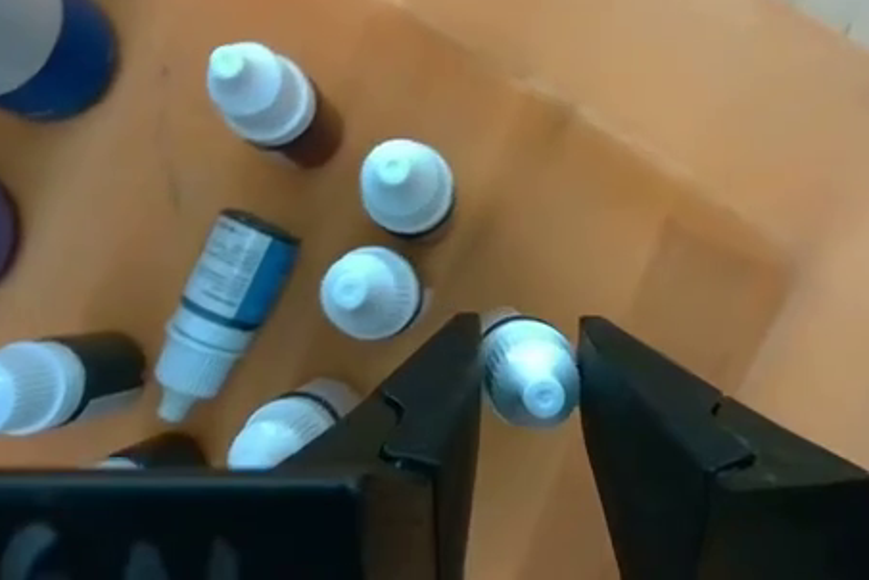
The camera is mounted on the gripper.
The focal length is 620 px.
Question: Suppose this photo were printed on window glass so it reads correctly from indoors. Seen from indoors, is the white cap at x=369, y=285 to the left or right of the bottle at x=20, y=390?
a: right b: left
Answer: a

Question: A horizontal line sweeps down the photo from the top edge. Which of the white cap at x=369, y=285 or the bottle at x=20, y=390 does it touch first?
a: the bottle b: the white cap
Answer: b

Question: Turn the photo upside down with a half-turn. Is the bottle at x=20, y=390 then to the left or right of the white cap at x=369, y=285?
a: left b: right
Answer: b

